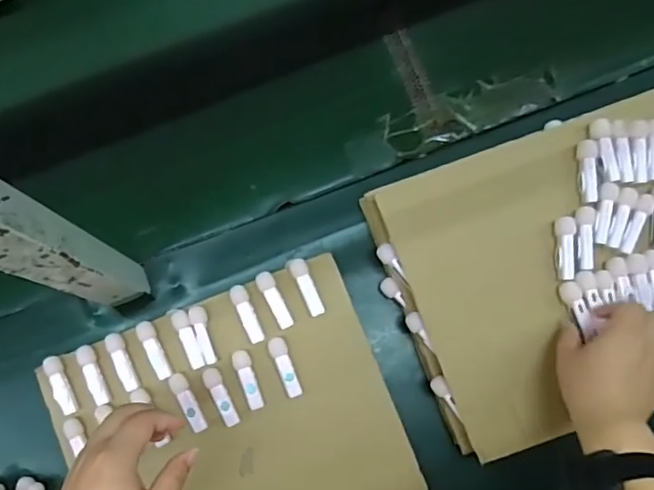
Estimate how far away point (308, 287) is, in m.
0.561
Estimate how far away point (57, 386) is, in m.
0.566
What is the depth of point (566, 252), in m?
0.529
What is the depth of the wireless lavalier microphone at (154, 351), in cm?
57.0
